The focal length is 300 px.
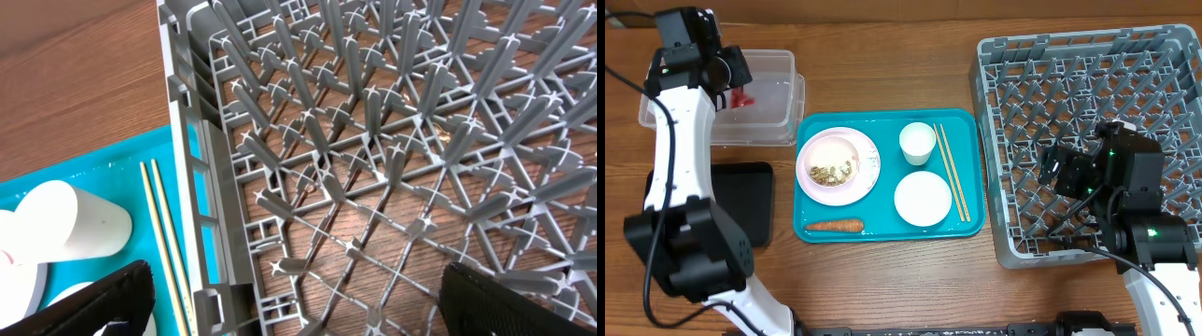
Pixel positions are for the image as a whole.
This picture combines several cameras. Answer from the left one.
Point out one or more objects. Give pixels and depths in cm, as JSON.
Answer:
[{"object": "cup", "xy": [79, 224], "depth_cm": 27.6}]

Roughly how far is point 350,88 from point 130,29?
0.383m

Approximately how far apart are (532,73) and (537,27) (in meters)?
0.063

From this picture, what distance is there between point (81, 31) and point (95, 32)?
1.31 inches

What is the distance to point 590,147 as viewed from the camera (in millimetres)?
259

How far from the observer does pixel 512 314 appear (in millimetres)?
65

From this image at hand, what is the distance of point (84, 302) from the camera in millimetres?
67

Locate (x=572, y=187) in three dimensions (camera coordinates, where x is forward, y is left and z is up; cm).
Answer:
(20.0, -18.4, -1.4)

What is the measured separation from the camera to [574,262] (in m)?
0.226

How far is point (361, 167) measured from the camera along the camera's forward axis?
0.292 metres

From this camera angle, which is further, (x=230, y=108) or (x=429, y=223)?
(x=230, y=108)

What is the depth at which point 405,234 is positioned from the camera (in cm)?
27.3

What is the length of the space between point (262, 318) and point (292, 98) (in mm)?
221

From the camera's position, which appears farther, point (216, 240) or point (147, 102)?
point (147, 102)

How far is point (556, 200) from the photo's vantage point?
9.63 inches

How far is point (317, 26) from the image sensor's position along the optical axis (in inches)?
14.48

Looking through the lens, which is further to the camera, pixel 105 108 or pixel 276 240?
pixel 105 108

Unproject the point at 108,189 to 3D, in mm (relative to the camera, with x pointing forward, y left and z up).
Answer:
(382, 239, -30)
